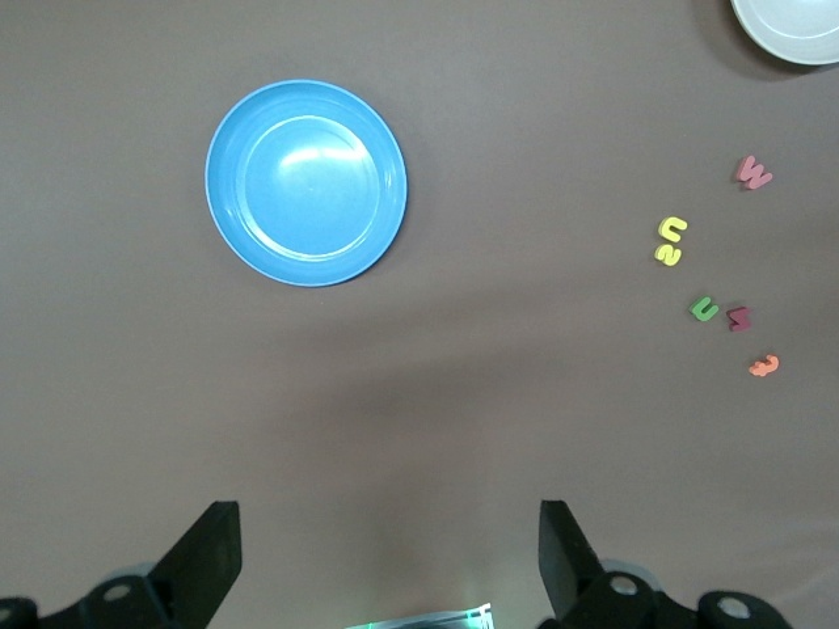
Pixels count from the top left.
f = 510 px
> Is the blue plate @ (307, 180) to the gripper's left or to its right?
Relative to my fingers, the blue plate @ (307, 180) is on my left.
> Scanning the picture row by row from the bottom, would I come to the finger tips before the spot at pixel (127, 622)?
No.
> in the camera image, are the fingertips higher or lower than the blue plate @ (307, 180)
The fingertips are lower in the camera image.
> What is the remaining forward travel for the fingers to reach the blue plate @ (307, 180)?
Ignoring sideways offset, the blue plate @ (307, 180) is ahead of the fingertips along the approach axis by 0.364 m.
